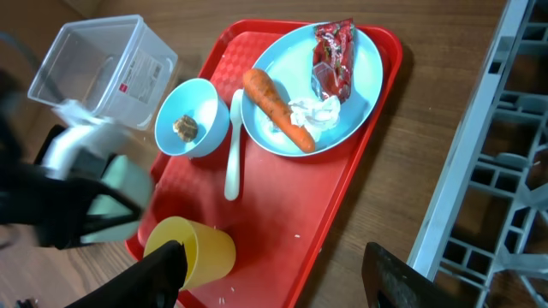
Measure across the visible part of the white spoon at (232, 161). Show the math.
Physical span ≈ 15.4 cm
Edge pixels: (231, 200), (236, 91)
Span in pixels = √((236 − 231)² + (200 − 91)²) = 109 px
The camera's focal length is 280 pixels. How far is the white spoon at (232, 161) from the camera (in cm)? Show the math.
Depth = focal length × physical span ÷ span in pixels = 280 × 15.4 ÷ 109 = 39.6 cm
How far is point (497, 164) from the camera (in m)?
0.236
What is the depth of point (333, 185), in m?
0.310
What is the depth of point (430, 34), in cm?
31.3
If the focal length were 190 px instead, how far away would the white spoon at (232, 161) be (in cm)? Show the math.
Depth = focal length × physical span ÷ span in pixels = 190 × 15.4 ÷ 109 = 26.8 cm
